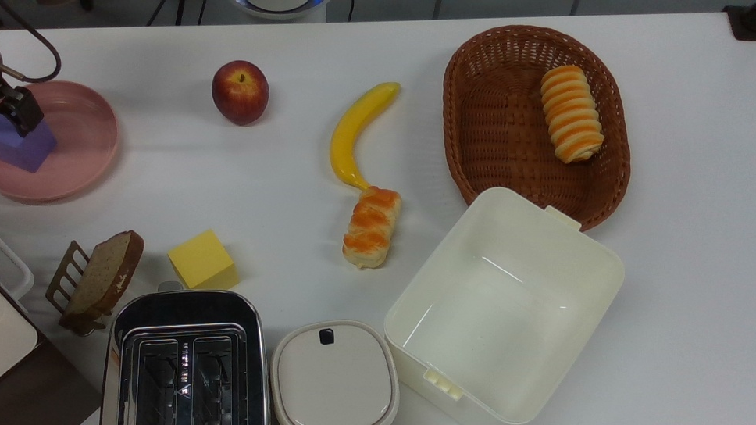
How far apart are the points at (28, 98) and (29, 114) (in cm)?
2.3
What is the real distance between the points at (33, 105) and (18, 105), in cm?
2.6
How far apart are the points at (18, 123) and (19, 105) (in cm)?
5.5
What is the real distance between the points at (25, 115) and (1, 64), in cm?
6.3
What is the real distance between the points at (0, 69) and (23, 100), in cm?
4.1
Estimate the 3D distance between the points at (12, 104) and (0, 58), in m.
0.052
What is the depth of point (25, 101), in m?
0.830
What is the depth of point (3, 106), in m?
0.855
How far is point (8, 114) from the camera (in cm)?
85.7
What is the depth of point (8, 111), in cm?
85.8
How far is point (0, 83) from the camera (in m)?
0.818
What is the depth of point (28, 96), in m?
0.831
